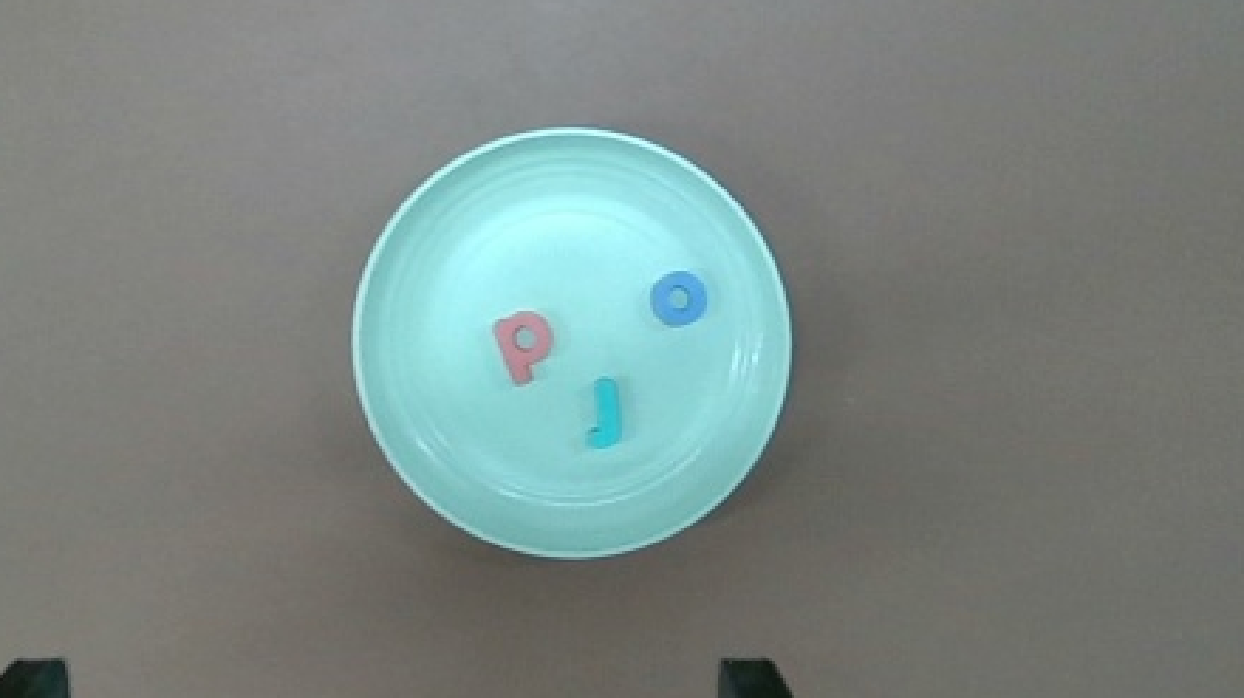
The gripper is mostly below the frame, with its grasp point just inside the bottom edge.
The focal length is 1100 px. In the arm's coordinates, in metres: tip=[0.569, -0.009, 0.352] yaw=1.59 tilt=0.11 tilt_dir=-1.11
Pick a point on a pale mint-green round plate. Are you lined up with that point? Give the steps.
Pale mint-green round plate: at (575, 320)
Spot straight below the gripper: (523, 299)
Gap right in the picture ≈ 0.024 m
Gap up in the picture ≈ -0.010 m
Picture right, in the arm's axes = (cos(yaw), sin(yaw)) = (cos(1.59), sin(1.59)) = (-0.019, 1.000)
Picture up, in the arm's axes = (-sin(yaw), cos(yaw)) = (-1.000, -0.019)
Move = gap right × picture right + gap up × picture up = 0.024 × (-0.019, 1.000) + (-0.010) × (-1.000, -0.019) = (0.010, 0.024) m
New position = tip + move = (0.569, -0.009) + (0.010, 0.024) = (0.579, 0.015) m
Distance to move = √(0.010² + 0.024²) = 0.026 m
Lined up (within 0.02 m)? 0.026 ≥ 0.02, so no
